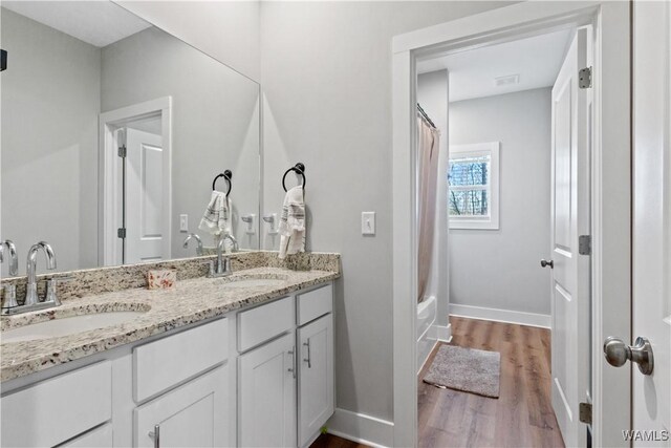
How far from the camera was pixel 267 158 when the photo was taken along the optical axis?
2086 mm

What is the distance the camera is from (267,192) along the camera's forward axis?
2098 mm

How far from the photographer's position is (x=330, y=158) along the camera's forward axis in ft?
6.13

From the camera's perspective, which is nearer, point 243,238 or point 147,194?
point 147,194

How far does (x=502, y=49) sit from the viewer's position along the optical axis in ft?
9.12

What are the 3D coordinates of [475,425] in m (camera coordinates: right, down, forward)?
(0.80, 1.15, 1.91)

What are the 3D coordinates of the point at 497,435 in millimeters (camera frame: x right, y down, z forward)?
(884, 1155, 1820)

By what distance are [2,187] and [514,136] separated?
4159 mm

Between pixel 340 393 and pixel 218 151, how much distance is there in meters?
1.53

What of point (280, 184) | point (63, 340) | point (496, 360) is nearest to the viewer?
point (63, 340)

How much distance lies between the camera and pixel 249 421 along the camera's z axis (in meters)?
1.25

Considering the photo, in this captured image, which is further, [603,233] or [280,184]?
[280,184]

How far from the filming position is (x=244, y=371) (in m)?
1.23

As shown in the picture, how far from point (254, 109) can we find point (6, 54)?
116 centimetres

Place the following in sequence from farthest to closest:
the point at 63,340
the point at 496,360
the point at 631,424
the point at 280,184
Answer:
the point at 496,360 > the point at 280,184 > the point at 631,424 > the point at 63,340

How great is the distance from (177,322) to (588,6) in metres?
1.85

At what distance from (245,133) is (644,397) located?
2027mm

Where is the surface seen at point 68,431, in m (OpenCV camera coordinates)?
(-0.59, 0.46, 0.74)

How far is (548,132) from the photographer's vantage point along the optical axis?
355 centimetres

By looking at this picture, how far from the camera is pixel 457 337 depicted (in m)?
3.35

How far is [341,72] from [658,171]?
155 cm

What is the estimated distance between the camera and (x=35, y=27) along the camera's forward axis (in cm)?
116

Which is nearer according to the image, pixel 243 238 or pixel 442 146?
pixel 243 238
